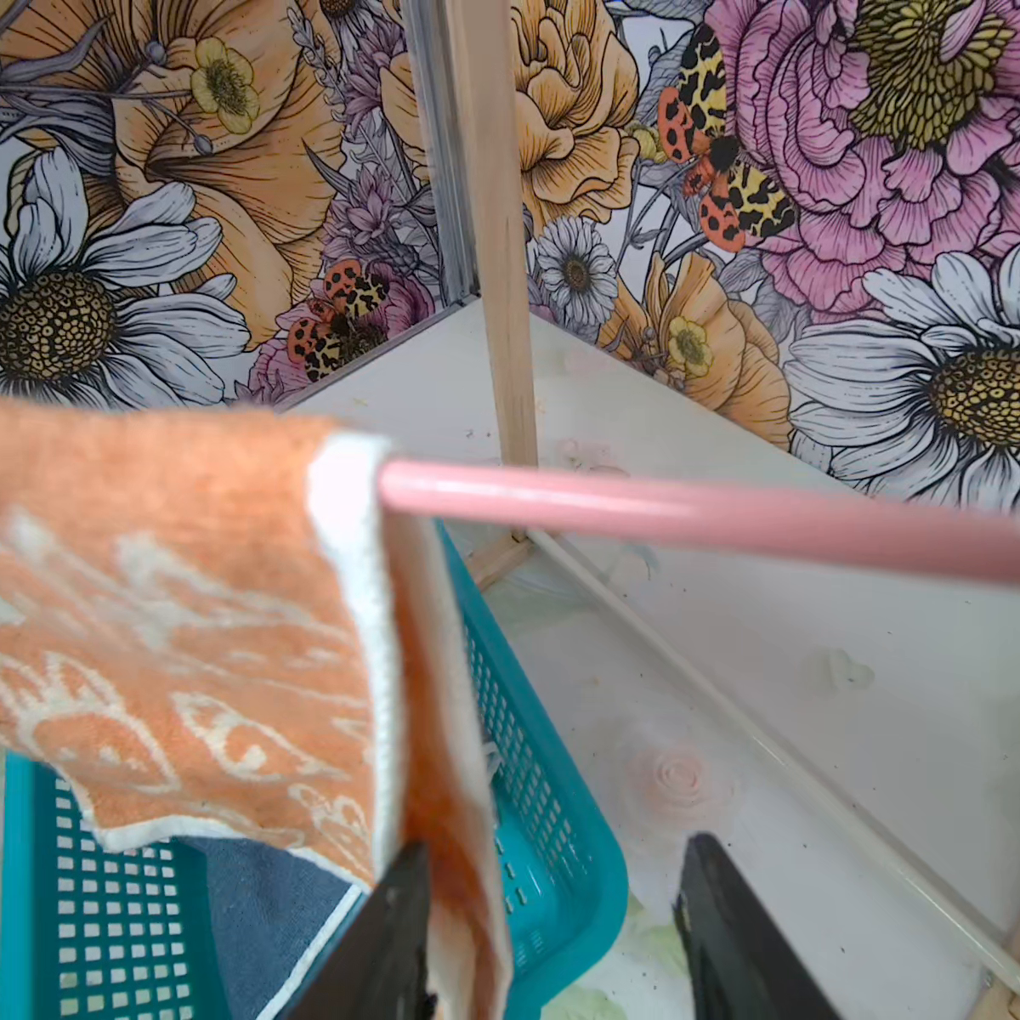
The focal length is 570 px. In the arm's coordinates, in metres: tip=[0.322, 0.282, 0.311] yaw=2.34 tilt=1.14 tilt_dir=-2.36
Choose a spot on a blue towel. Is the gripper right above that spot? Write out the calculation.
Blue towel: pixel (280, 904)
Spot straight below the gripper: (573, 963)
Gap right in the picture: about -0.159 m
Gap up in the picture: about 0.027 m
Picture right, in the arm's axes = (cos(yaw), sin(yaw)) = (cos(2.34), sin(2.34)) = (-0.696, 0.718)
Picture up, in the arm's axes = (-sin(yaw), cos(yaw)) = (-0.718, -0.696)
Move = gap right * picture right + gap up * picture up = -0.159 * (-0.696, 0.718) + 0.027 * (-0.718, -0.696) = (0.091, -0.133) m
Goal = tip + move = (0.322, 0.282) + (0.091, -0.133) = (0.413, 0.149) m
Length of the move = sqrt(0.091^2 + (-0.133)^2) = 0.161 m
Lined up (within 0.02 m)? 0.161 >= 0.02, so no
